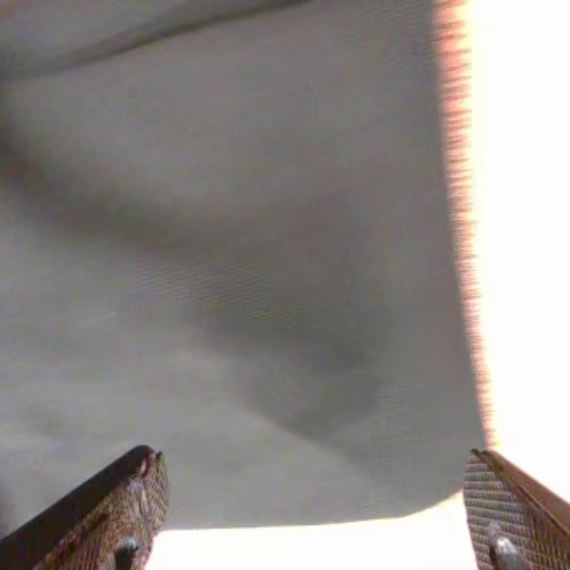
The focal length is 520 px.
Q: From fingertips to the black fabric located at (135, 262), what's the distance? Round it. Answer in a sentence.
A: The fingertips are 8 cm from the black fabric located at (135, 262).
